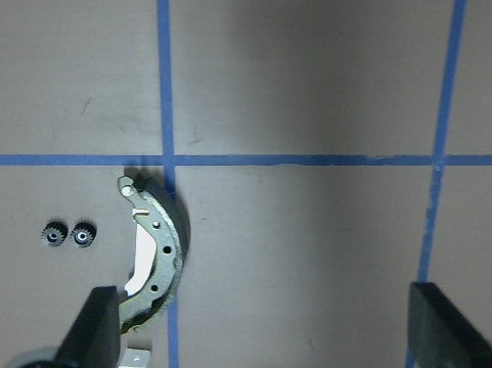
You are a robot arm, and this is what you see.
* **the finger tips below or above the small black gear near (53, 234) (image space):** below
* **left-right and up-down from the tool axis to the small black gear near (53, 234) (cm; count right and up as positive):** (-17.4, -7.8)
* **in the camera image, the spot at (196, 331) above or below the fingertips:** below
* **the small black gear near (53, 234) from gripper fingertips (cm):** 33.6
